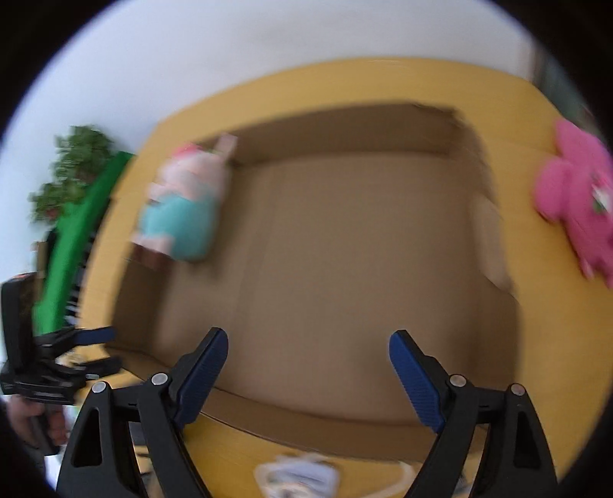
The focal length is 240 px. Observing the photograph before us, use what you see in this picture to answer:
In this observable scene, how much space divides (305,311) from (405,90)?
17.43 inches

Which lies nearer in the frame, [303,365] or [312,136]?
[303,365]

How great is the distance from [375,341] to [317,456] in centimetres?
14.2

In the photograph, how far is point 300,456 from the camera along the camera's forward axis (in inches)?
7.50

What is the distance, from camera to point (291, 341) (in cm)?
23.6

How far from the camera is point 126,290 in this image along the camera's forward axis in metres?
0.25

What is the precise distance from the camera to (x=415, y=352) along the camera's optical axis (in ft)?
0.29

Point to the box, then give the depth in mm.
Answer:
(345, 249), 256 mm

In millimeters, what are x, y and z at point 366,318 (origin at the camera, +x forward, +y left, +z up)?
(224, -59, -55)

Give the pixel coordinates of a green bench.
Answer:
(77,238)

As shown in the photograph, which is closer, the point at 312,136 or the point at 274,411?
the point at 274,411

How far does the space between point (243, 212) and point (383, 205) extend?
188 millimetres

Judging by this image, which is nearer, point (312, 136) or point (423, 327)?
point (423, 327)

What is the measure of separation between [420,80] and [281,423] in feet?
2.03

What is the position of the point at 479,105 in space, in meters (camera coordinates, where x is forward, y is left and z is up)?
(0.286, -0.337, 0.308)

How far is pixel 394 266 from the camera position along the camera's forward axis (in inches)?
9.24

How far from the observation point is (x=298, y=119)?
256 millimetres

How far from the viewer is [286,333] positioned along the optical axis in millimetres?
240

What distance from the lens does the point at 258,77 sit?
0.52 metres
